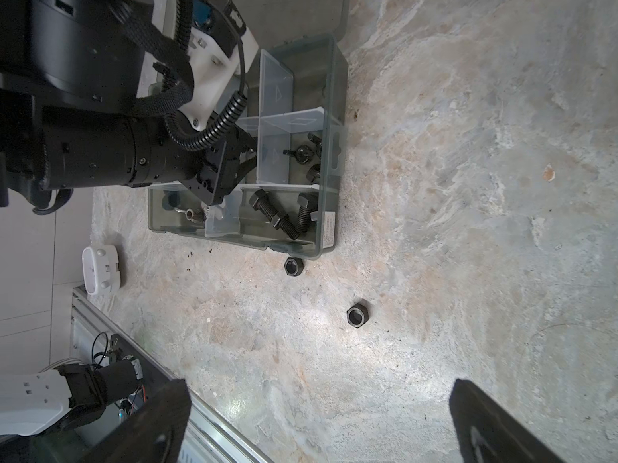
The range from the camera to the white printed label is 28.1cm.
Centering the tool tip on the white printed label calls for a sideways translation of 1.5cm to the right.
The forward distance from the fingertips along the approach axis to the hex nut at 359,310 is 16.6cm.
